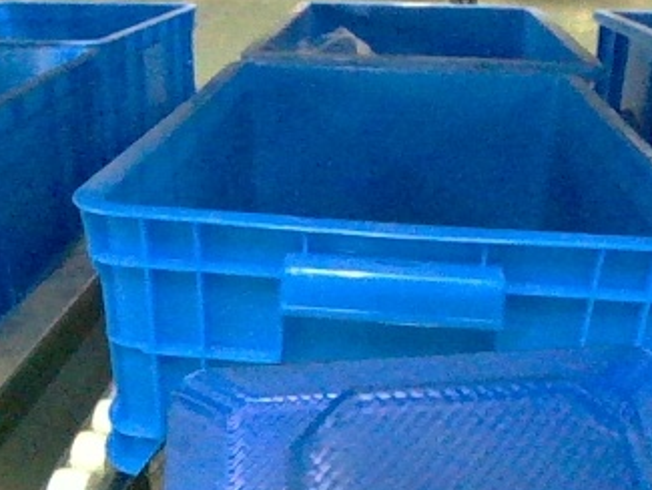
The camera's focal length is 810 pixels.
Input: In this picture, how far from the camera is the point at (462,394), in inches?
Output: about 2.7in
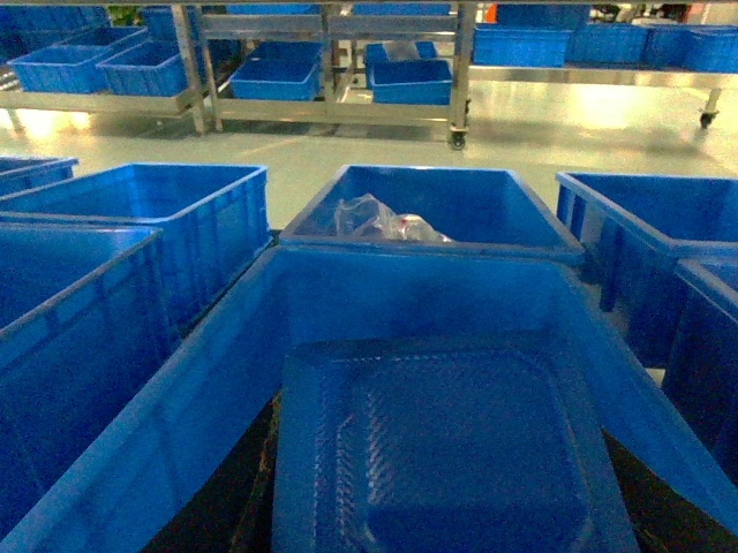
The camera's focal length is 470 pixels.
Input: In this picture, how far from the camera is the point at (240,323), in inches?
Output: about 15.6in
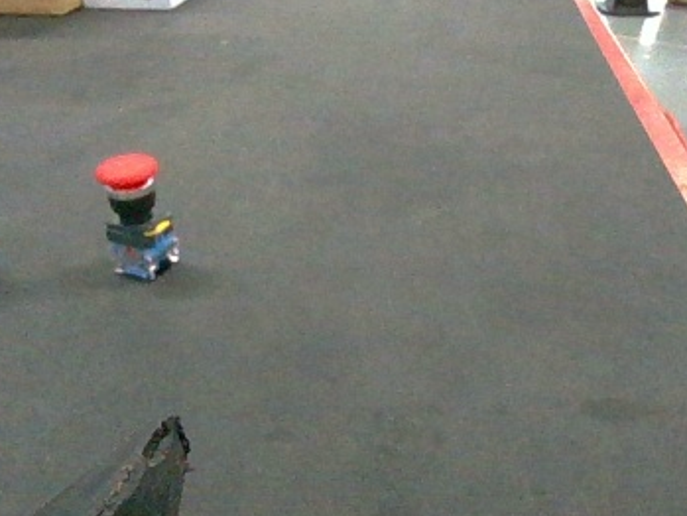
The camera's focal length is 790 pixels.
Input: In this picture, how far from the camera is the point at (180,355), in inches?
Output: about 18.7in
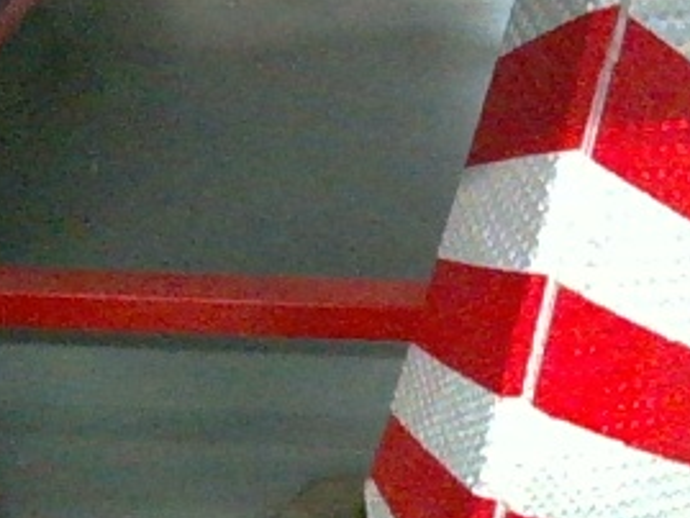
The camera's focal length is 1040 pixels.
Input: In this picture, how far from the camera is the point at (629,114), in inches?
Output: about 18.2in
